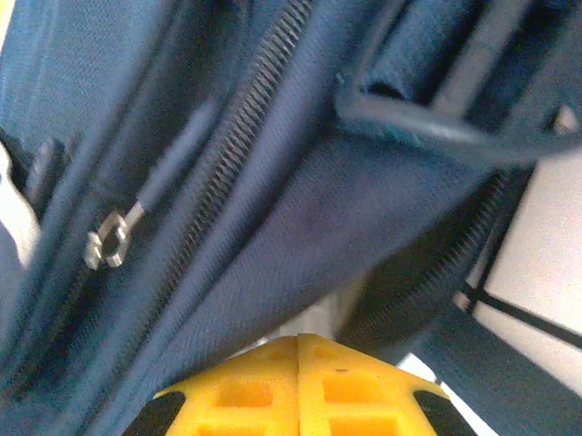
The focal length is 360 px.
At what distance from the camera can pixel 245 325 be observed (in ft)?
0.218

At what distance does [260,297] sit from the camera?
67 millimetres

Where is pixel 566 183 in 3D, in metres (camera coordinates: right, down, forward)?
(0.082, -0.011, 0.106)

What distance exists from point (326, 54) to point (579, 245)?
0.303 feet

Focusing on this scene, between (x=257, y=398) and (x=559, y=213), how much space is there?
0.101m

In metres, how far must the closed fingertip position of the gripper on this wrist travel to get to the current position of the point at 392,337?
0.026

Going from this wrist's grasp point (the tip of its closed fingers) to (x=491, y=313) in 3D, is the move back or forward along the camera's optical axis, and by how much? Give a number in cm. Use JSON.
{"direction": "forward", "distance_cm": 2.1}

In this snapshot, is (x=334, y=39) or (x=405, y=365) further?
(x=405, y=365)

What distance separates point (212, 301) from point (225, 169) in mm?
25

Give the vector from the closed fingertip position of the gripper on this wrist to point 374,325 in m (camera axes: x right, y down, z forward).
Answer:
(0.021, -0.006, 0.004)

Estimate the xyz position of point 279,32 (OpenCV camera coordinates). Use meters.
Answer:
(-0.002, -0.035, 0.066)

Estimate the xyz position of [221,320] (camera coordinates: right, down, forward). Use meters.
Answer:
(-0.013, 0.018, 0.066)

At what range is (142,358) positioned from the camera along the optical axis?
75 mm

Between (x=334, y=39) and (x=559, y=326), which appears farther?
(x=559, y=326)

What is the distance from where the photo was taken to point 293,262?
0.067 m

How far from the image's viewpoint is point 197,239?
0.238 feet

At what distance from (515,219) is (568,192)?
1.6 centimetres

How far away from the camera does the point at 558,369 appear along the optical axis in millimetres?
101

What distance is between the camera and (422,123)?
2.47 inches

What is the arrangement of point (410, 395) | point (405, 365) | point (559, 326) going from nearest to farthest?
1. point (410, 395)
2. point (559, 326)
3. point (405, 365)

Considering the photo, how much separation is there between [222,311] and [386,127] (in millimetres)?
45

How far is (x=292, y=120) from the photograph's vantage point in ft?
0.217

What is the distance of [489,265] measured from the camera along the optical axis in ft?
0.382

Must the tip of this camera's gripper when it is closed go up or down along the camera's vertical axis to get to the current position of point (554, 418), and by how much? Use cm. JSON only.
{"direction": "down", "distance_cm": 1.9}

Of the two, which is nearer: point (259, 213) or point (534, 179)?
point (259, 213)

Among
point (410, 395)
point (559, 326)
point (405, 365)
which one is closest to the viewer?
point (410, 395)

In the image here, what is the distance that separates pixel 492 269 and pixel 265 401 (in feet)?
0.290
